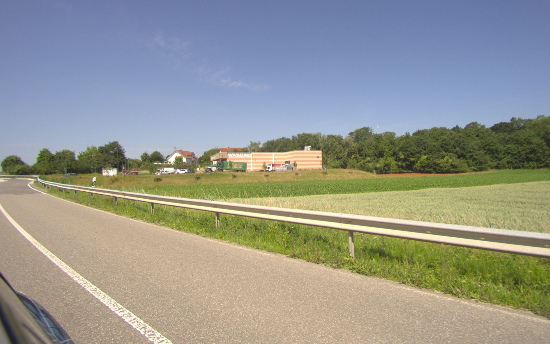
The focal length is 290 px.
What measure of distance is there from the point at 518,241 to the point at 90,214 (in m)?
15.5

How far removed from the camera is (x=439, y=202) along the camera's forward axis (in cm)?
1953

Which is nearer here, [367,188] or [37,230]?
[37,230]

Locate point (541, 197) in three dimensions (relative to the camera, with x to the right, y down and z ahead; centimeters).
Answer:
(1880, 177, 2066)

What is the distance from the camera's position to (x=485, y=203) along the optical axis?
18.7m

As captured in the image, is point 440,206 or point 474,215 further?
point 440,206

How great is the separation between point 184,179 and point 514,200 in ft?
235

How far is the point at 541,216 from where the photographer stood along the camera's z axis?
13230 millimetres

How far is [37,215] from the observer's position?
1105cm

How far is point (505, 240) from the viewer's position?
32.7ft

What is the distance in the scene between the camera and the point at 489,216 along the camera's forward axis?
1209cm

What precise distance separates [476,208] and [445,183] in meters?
40.5

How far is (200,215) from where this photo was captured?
991 cm

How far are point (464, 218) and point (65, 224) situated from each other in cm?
1474

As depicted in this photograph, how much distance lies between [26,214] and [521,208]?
24.5m

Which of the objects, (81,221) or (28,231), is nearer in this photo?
(28,231)

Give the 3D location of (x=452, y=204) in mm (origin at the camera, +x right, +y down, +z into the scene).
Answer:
(10975, 1965, 18054)

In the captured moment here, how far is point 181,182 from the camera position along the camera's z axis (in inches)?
3027

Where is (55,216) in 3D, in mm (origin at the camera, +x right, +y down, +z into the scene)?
(-8356, 1637, 11004)

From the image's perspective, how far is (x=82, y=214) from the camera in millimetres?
11527

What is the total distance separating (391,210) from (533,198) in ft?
40.6

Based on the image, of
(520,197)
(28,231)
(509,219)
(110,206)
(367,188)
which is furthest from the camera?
(367,188)

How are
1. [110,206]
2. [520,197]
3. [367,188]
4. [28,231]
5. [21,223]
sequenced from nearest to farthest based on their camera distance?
[28,231]
[21,223]
[110,206]
[520,197]
[367,188]
